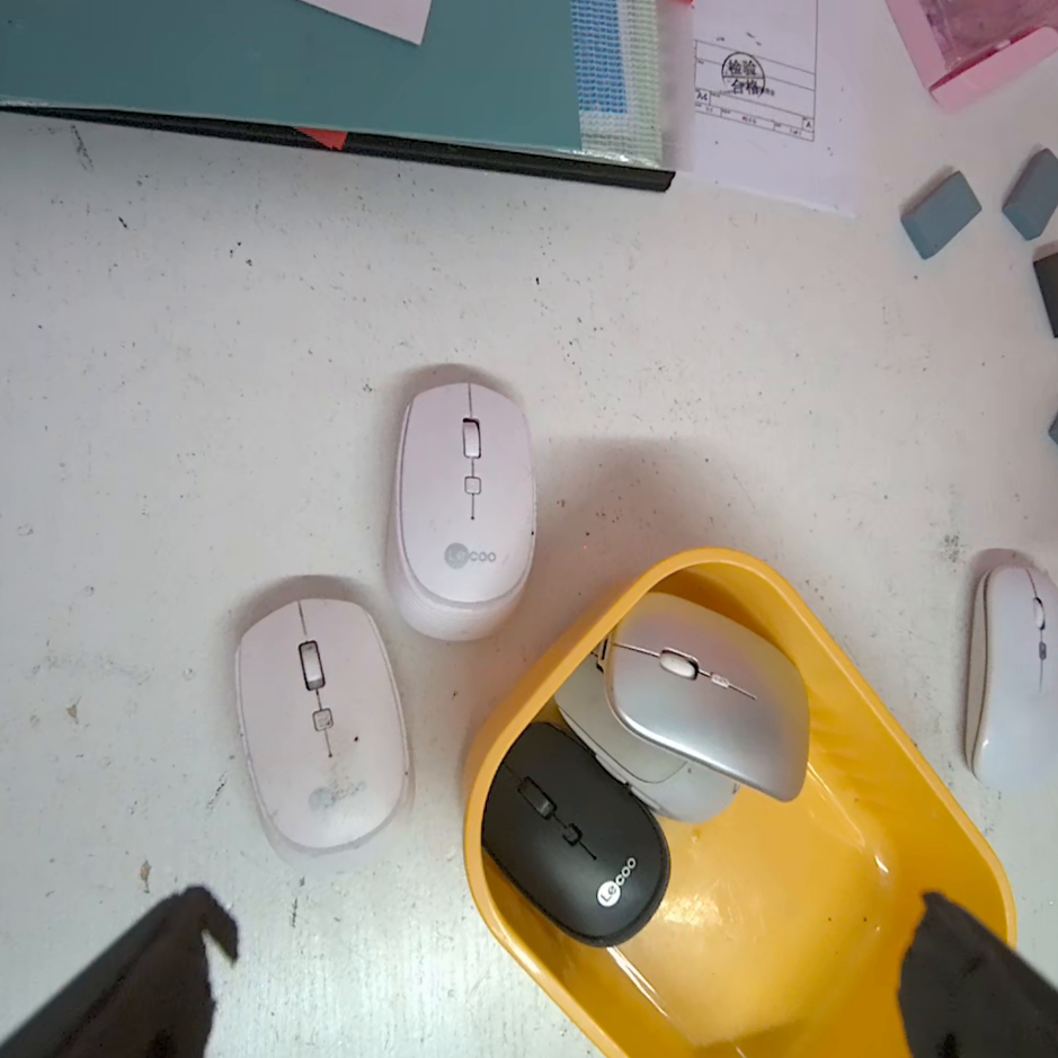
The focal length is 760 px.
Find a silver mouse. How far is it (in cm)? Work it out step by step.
Position in the image: (710, 696)
Edge pixels: (682, 756), (744, 626)
Span in the image = sqrt((744 - 682)^2 + (756 - 626)^2) = 144 px
Real span ≈ 5.6 cm
Depth = focal length * real span / span in the image = 760 * 5.6 / 144 = 29.6 cm
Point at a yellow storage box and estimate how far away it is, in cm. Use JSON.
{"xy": [791, 976], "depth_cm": 36.5}
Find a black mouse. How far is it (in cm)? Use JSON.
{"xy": [575, 834], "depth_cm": 30.8}
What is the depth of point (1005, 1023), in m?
0.074
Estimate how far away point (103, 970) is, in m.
0.080
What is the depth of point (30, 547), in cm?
27.7
